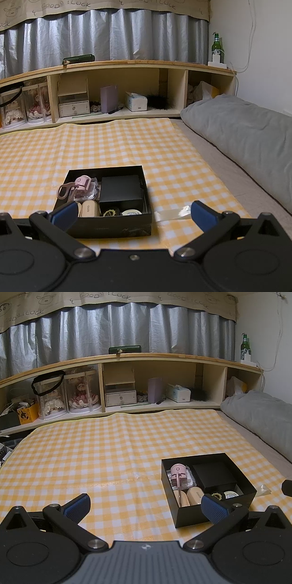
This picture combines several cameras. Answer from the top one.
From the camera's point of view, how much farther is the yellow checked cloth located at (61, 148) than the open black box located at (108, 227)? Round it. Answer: 13 inches
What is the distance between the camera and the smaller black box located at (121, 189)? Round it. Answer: 16 inches
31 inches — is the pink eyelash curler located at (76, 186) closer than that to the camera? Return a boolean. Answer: true
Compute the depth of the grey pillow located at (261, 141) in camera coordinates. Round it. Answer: 20 inches
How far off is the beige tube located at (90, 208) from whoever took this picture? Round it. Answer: 14 inches
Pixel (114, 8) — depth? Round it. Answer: 34 inches
